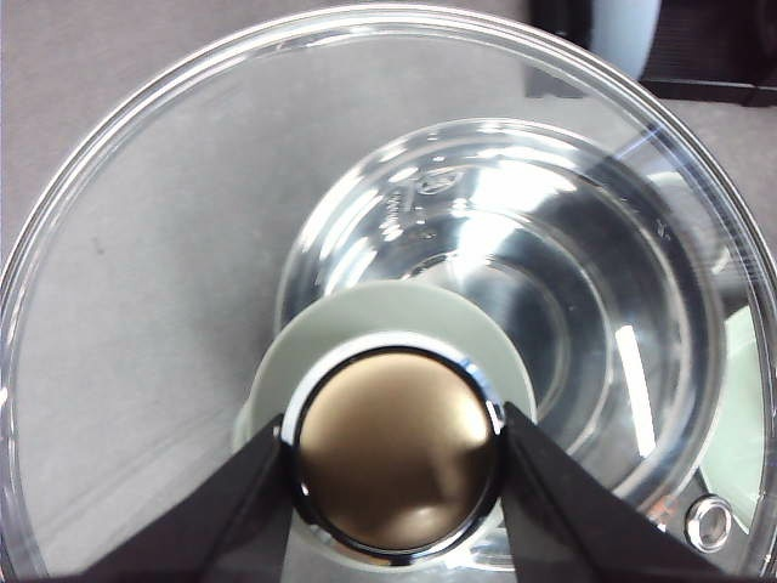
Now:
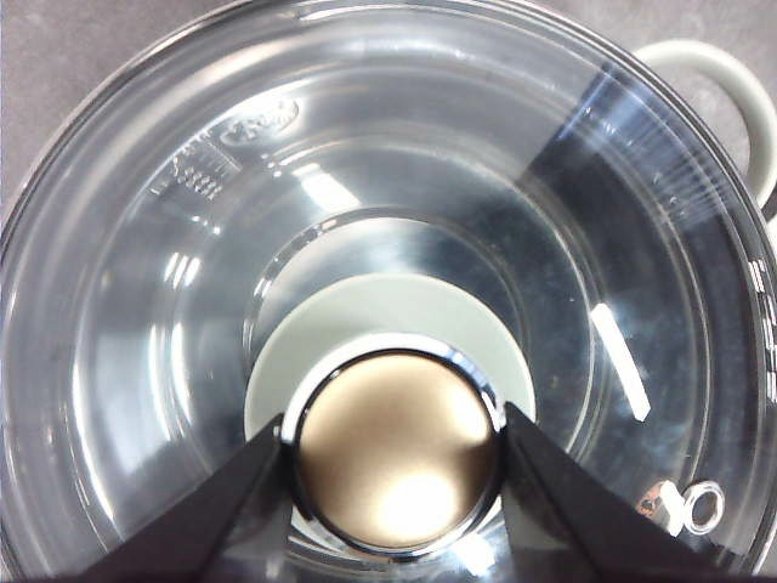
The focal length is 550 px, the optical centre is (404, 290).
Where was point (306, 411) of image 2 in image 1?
moved
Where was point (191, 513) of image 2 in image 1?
on the gripper
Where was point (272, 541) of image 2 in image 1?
on the gripper
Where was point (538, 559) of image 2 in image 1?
on the gripper
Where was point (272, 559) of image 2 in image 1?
on the gripper
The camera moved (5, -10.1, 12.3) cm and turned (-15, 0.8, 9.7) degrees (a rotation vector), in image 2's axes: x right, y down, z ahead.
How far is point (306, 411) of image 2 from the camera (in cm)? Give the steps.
Same point in image 1: it moved, so can't triangulate
Depth ≈ 10.6 cm
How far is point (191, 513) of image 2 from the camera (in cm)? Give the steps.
Same point in image 1: it moves with the camera, so can't triangulate
Depth ≈ 8.2 cm
